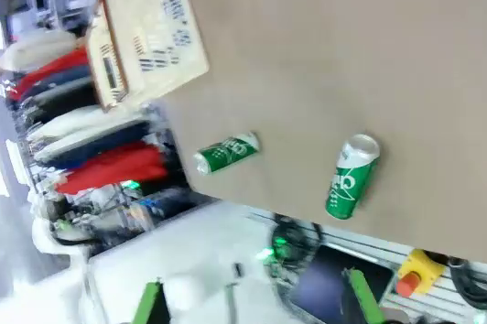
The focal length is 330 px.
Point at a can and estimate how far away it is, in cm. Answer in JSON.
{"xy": [361, 152], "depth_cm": 42.5}
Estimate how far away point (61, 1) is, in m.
4.333
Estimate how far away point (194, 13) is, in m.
0.686
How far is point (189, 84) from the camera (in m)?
0.846
